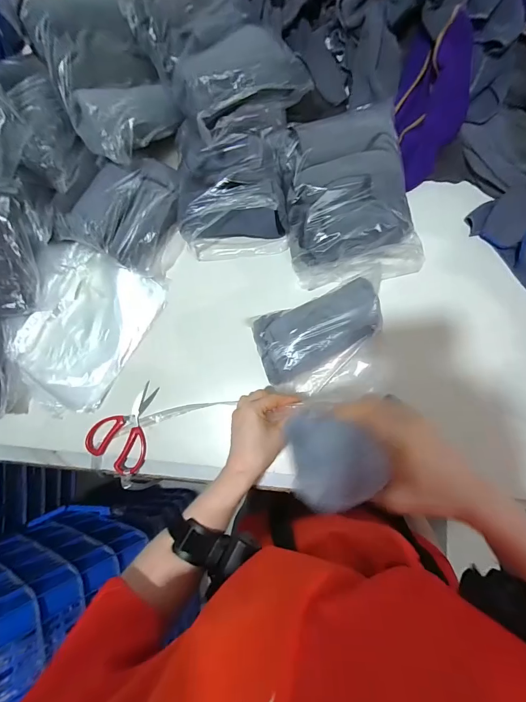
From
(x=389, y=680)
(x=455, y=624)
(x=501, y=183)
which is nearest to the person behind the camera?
(x=389, y=680)

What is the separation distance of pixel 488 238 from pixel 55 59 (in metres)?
0.65

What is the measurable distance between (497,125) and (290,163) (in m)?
0.30

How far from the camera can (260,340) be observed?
46.2 cm

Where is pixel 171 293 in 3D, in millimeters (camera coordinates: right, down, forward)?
(-152, -95, 547)

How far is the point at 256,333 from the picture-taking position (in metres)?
0.47

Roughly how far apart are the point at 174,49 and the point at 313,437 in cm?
52.4

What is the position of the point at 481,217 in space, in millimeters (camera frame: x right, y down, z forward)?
(324, -198, 495)

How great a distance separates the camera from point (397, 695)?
190 millimetres

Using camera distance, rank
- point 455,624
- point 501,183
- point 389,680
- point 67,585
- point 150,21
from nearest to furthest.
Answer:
point 389,680 → point 455,624 → point 150,21 → point 501,183 → point 67,585

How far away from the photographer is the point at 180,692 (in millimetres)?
189

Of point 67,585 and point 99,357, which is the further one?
point 67,585

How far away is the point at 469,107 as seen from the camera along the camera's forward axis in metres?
0.48

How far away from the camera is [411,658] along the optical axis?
0.21 metres

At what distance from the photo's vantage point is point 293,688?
0.18m

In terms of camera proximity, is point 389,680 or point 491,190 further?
point 491,190

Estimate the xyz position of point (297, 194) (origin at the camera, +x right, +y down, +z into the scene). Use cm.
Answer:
(4.9, -22.2, 47.1)

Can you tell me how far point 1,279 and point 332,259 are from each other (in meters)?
0.49

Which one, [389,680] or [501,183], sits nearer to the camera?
[389,680]

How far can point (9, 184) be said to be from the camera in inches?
17.15

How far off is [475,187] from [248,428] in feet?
1.64

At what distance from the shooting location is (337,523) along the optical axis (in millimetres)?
405

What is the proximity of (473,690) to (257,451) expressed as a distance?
0.801 feet
